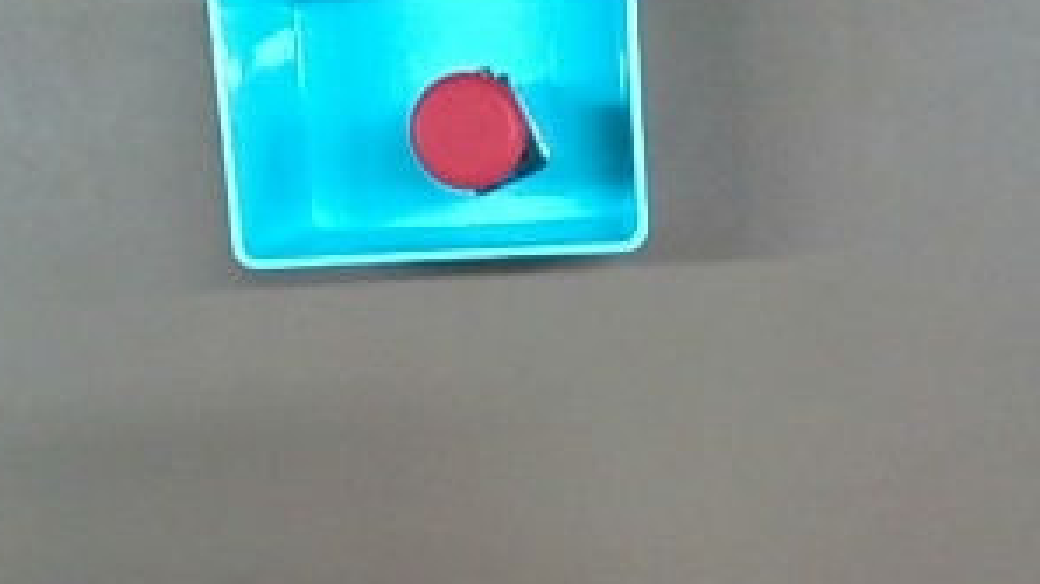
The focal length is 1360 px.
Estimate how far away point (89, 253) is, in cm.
54.1
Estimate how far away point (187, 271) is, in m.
0.541
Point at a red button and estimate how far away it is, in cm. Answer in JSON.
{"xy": [467, 124], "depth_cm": 44.5}
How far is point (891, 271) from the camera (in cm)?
52.9
